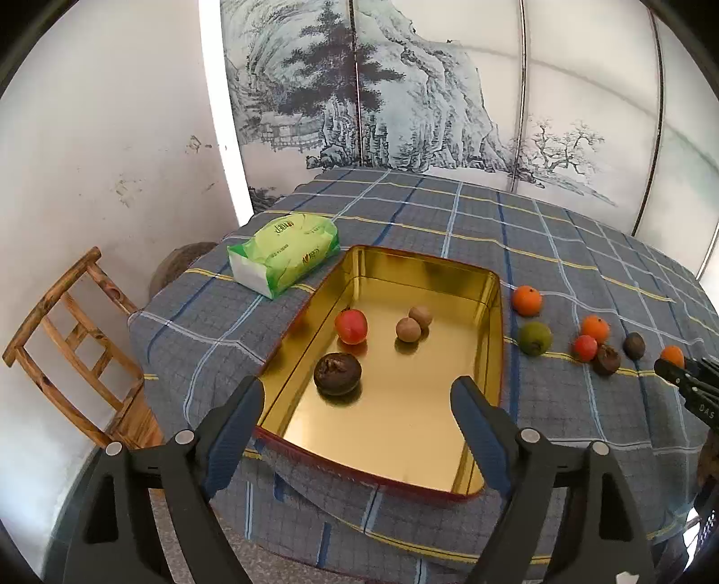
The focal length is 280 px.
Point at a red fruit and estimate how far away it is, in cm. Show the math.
Location: (350, 323)
Endpoints: (350, 309), (350, 344)
Size in the image = 344 - 309 = 35 px
Actual size: about 3.3 cm
Distance from the camera = focal length * actual size / size in the image = 280 * 3.3 / 35 = 26.4 cm
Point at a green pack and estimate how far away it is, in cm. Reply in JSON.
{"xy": [293, 242], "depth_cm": 33.5}
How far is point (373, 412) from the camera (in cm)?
22.4
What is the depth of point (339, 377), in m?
0.221
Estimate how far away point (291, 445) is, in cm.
15.3
